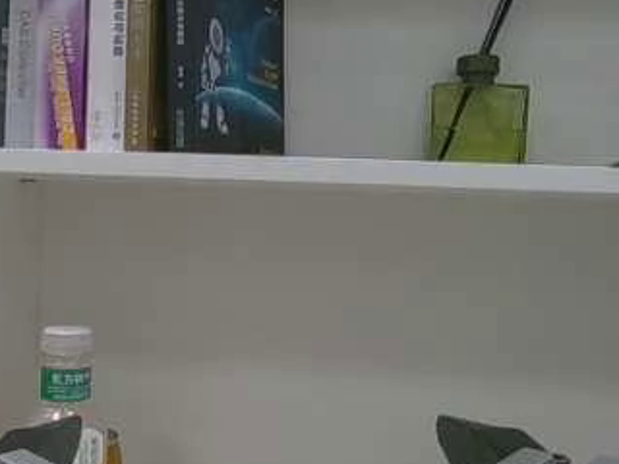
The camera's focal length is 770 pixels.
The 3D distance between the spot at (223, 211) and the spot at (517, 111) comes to 30 centimetres.
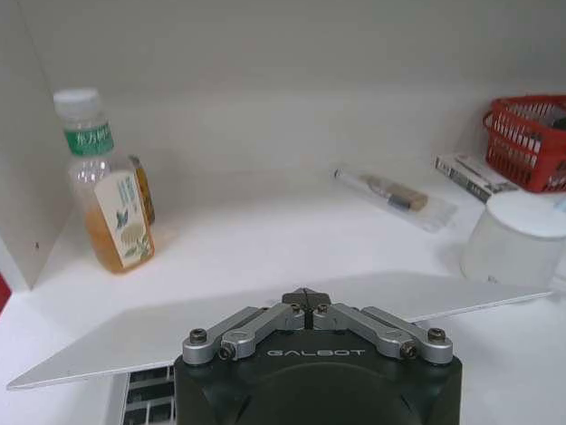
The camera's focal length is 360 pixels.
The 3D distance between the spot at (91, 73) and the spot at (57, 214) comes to 19 centimetres.
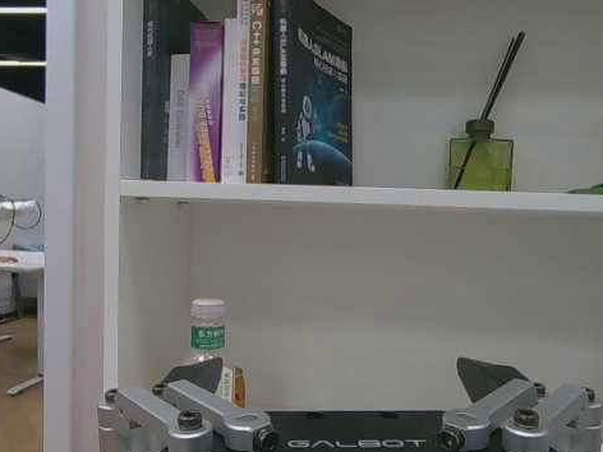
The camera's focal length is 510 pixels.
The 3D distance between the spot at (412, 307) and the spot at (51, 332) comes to 57 centimetres.
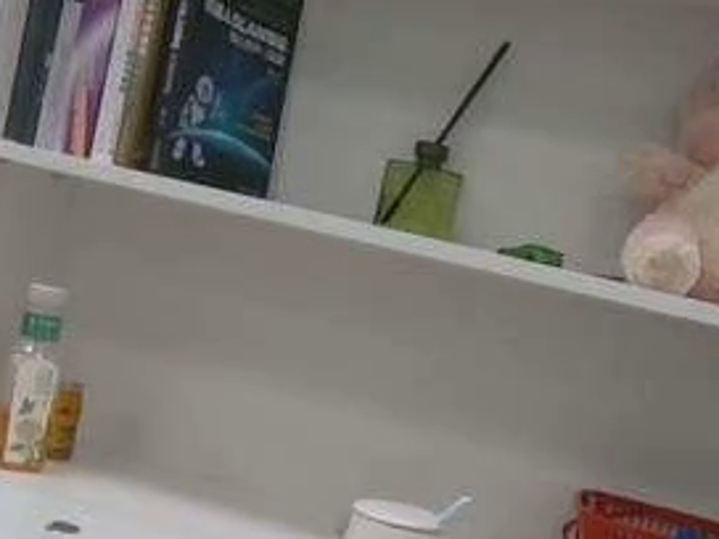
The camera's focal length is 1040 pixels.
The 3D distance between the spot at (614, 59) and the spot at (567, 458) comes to 46 centimetres.
